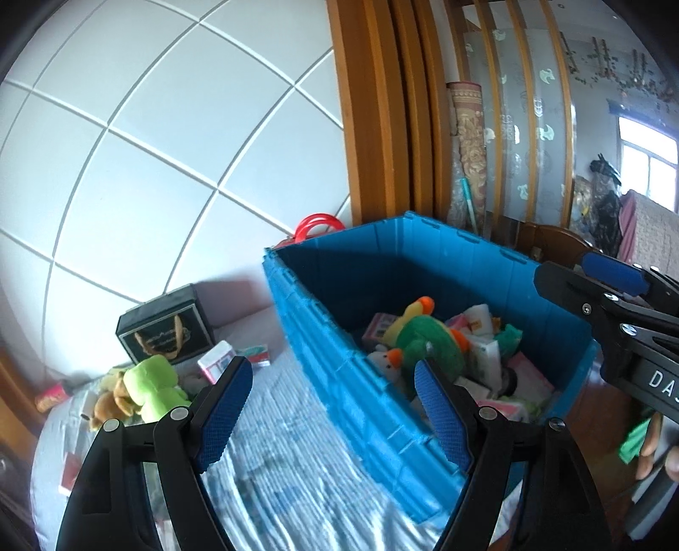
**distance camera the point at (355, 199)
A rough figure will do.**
0.86 m

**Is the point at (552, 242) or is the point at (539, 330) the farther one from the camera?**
The point at (552, 242)

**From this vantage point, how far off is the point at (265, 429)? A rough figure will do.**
0.50 m

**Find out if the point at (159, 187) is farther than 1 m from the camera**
No

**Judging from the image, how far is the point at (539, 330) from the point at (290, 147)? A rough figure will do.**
0.84 m

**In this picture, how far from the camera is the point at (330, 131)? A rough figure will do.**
0.79 m

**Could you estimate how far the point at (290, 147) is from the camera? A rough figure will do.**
0.75 m

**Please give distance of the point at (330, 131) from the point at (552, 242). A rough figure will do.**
1.00 m

